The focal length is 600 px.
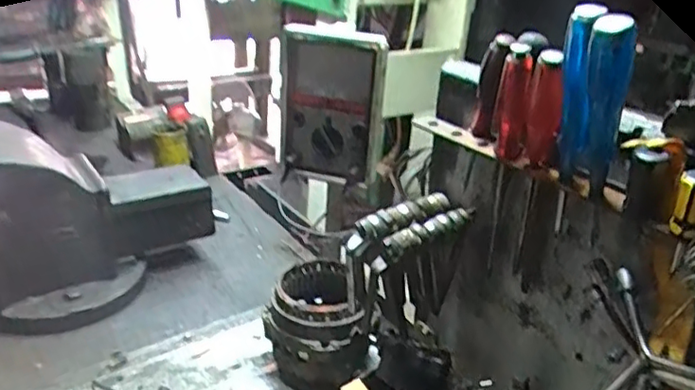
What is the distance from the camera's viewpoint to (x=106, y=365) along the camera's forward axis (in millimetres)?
763

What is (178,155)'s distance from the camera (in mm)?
1285

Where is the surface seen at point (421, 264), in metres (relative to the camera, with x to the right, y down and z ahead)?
(0.078, 0.073, 0.629)

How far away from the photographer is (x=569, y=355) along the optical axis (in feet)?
1.861

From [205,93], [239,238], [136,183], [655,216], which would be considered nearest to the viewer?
[655,216]

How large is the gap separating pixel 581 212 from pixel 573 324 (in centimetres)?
12.3

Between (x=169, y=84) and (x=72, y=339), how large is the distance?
59.11 inches

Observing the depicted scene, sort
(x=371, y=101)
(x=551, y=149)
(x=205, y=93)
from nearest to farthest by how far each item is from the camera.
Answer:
(x=551, y=149) → (x=371, y=101) → (x=205, y=93)

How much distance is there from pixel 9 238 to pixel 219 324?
1.028ft

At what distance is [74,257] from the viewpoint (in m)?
0.900

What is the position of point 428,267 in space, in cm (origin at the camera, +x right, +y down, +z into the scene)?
(8.6, 7.7, 63.1)

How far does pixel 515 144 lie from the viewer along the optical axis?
515 millimetres

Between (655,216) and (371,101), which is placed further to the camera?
(371,101)

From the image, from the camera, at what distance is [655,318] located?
0.460 meters

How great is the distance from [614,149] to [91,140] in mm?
1162

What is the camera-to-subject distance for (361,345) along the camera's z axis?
2.313 ft

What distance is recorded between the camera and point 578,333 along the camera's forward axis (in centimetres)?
55.3

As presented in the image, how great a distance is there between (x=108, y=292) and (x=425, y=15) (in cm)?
87.1

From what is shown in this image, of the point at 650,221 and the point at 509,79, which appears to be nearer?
the point at 650,221

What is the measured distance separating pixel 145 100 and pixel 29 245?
4.293ft

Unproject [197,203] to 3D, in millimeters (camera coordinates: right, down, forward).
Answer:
(-249, 15, 990)

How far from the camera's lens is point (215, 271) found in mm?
1072
